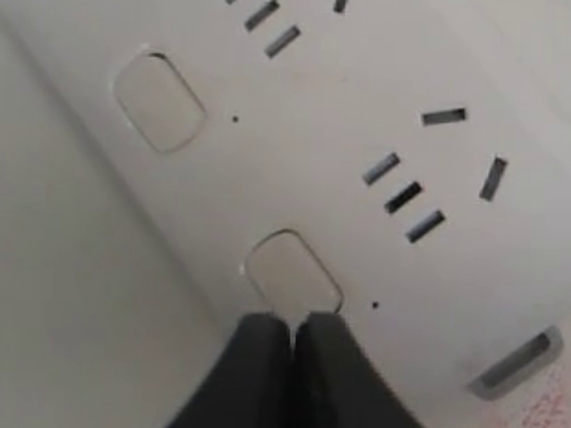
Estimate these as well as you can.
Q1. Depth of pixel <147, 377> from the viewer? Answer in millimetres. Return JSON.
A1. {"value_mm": 199}

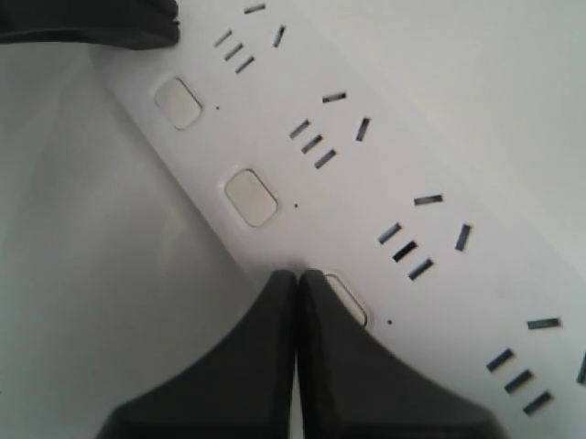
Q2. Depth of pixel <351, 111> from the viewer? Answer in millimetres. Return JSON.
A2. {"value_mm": 129}

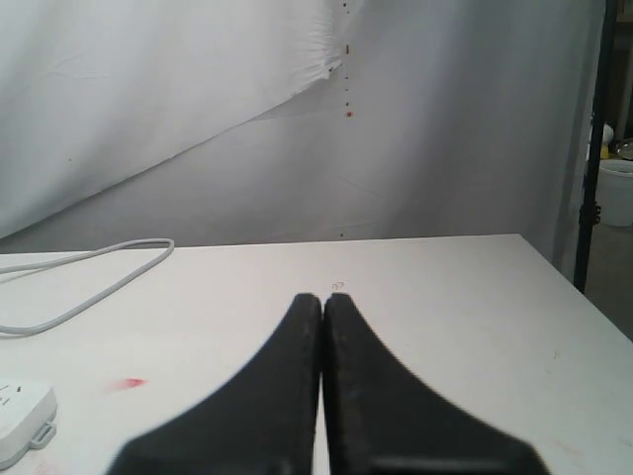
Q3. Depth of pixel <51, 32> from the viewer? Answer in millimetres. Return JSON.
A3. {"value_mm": 794}

